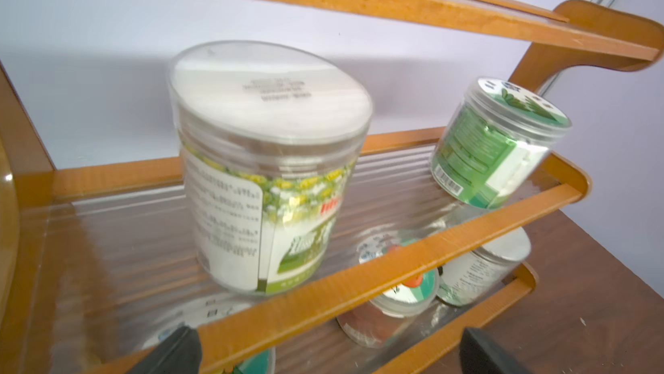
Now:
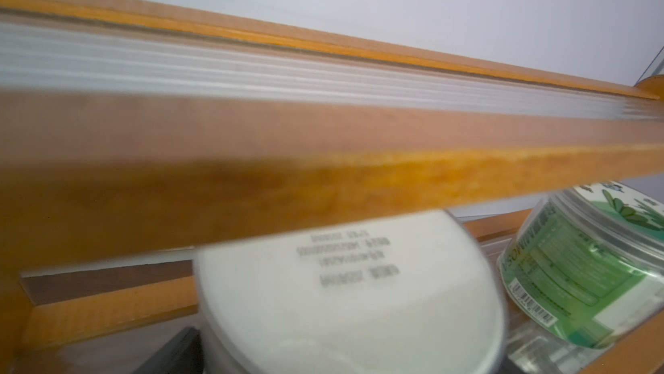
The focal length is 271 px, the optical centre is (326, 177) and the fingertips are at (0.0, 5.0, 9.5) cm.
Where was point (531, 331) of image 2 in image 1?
[452, 206]
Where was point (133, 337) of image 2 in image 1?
[139, 191]
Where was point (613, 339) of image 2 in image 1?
[501, 201]
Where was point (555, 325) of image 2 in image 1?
[462, 193]
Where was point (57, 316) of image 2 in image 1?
[76, 176]
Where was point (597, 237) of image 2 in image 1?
[488, 119]
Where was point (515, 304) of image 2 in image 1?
[437, 183]
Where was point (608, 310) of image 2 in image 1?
[494, 175]
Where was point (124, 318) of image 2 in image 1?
[130, 179]
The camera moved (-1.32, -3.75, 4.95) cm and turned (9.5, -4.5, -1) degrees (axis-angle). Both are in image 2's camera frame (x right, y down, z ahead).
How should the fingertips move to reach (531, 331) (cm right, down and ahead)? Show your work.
Same point in image 1: (452, 206)
Lens distortion: small, but non-square pixels can throw off triangulation
Estimated depth ≈ 18.6 cm
Right of the camera ≈ 14.1 cm
Down from the camera ≈ 9.8 cm
Offset = (right, down, depth) - fingertips = (14.1, 9.8, 18.6) - (0.0, 5.0, 9.5) = (14.1, 4.8, 9.1) cm
Is that point where the fingertips would close? no
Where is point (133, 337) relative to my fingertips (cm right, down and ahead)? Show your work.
Same point in image 1: (139, 191)
Lens distortion: small, but non-square pixels can throw off triangulation
Estimated depth ≈ 13.3 cm
Right of the camera ≈ -9.5 cm
Down from the camera ≈ 7.3 cm
Offset = (right, down, depth) - fingertips = (-9.5, 7.3, 13.3) - (0.0, 5.0, 9.5) = (-9.5, 2.3, 3.8) cm
Is that point where the fingertips would close? no
